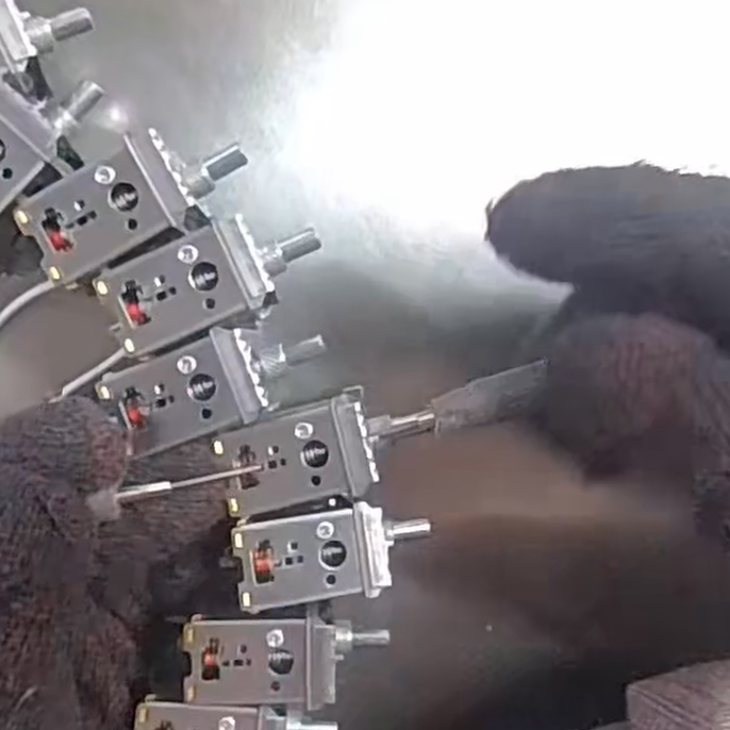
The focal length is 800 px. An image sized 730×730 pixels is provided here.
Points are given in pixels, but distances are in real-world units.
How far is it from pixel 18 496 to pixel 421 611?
17.6 centimetres

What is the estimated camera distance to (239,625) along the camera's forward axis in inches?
8.00

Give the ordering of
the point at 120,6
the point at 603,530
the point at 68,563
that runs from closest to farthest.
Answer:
the point at 68,563
the point at 603,530
the point at 120,6

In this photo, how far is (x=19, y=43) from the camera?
0.591ft

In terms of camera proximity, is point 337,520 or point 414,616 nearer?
point 337,520

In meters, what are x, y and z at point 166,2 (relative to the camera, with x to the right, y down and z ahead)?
(-0.102, -0.186, 0.412)

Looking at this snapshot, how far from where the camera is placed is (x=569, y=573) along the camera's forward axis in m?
0.279

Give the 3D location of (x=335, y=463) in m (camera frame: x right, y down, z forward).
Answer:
(-0.007, 0.024, 0.196)

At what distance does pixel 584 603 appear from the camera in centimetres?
27.5

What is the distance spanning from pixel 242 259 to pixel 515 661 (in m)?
0.180

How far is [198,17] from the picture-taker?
41.3cm

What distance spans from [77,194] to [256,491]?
83 mm

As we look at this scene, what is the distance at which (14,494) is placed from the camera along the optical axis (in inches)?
6.42

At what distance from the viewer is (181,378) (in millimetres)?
192

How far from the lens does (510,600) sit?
11.32 inches

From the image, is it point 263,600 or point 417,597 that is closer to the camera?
point 263,600

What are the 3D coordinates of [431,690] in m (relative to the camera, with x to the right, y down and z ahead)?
(0.024, 0.118, 0.289)

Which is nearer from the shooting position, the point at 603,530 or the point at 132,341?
the point at 132,341

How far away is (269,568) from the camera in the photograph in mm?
199

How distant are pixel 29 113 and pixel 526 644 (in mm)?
228

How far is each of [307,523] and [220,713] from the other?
55 millimetres

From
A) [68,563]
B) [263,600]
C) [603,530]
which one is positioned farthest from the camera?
[603,530]

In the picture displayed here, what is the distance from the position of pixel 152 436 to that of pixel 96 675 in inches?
2.59
